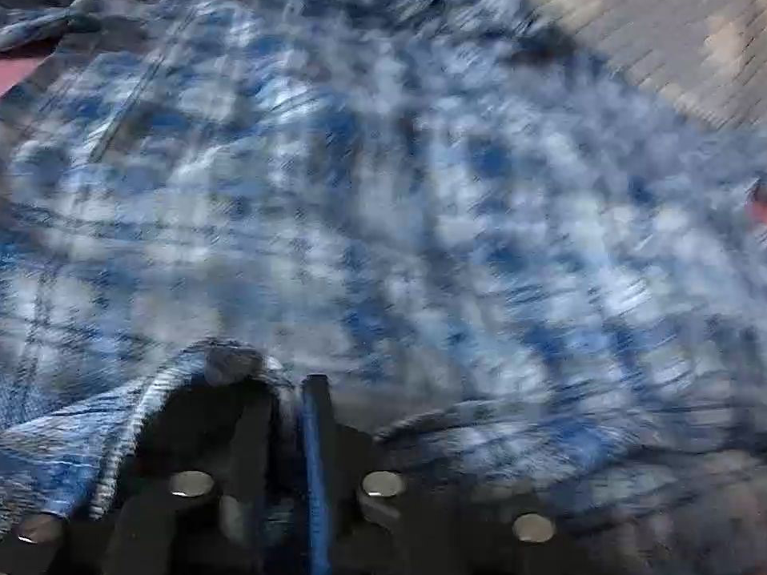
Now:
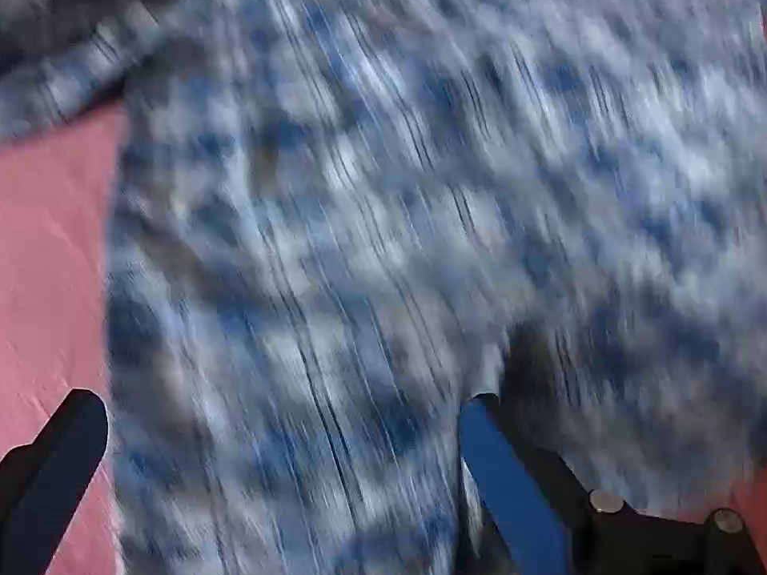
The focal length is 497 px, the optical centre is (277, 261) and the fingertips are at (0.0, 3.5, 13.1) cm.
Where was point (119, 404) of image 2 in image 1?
out of view
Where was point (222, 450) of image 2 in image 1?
out of view
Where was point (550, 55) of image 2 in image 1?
[490, 138]
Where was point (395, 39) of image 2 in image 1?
[328, 80]
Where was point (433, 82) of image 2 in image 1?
[338, 120]
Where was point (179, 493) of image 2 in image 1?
out of view
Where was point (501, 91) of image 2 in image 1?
[412, 150]
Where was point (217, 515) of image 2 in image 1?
out of view
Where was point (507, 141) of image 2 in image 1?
[398, 200]
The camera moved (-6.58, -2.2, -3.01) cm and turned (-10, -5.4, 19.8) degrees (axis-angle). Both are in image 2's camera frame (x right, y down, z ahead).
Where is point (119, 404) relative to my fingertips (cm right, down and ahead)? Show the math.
Match in image 1: out of view, so can't triangulate
Estimated depth ≈ 17.2 cm
Right of the camera ≈ -5.9 cm
Down from the camera ≈ 5.3 cm
From the fingertips = (right, down, depth) - fingertips = (-5.9, 5.3, 17.2) - (0.0, 3.5, 13.1) = (-5.9, 1.8, 4.1) cm
If I closed now, would that point be between the fingertips? no
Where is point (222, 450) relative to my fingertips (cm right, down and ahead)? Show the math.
Match in image 1: out of view, so can't triangulate
Estimated depth ≈ 16.2 cm
Right of the camera ≈ -1.9 cm
Down from the camera ≈ 6.5 cm
From the fingertips = (right, down, depth) - fingertips = (-1.9, 6.5, 16.2) - (0.0, 3.5, 13.1) = (-1.9, 3.0, 3.1) cm
If I closed now, would that point be between the fingertips? no
